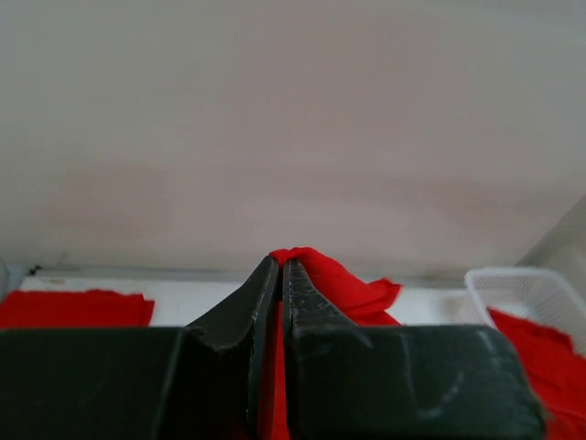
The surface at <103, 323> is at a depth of 25 inches.
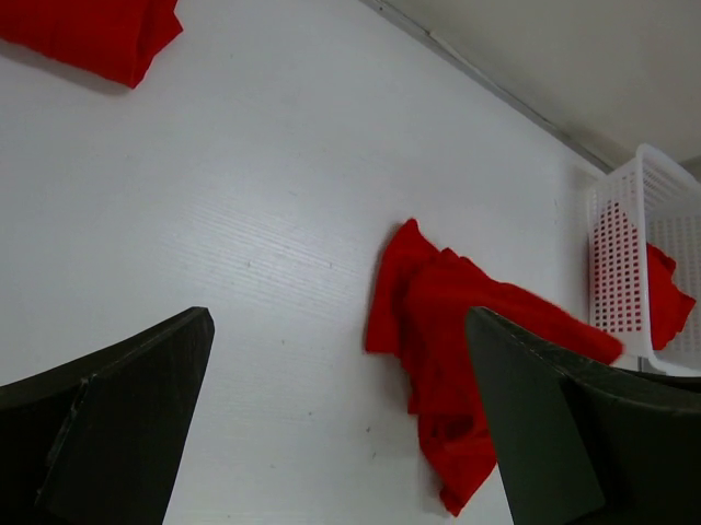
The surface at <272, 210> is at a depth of 16 inches.
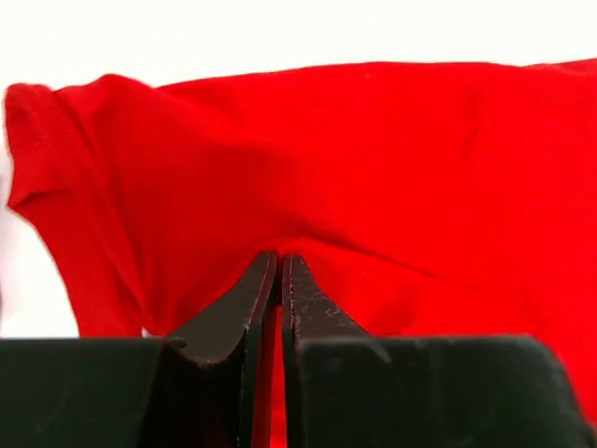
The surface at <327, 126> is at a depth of 6 inches.
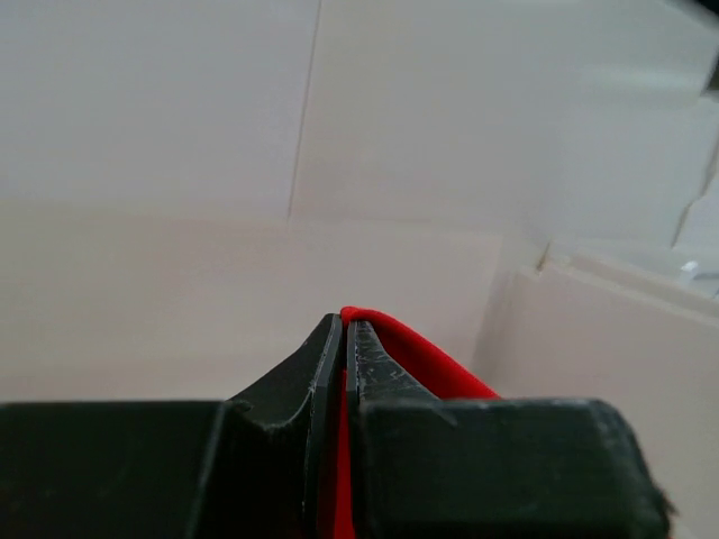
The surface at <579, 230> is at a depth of 47 inches.
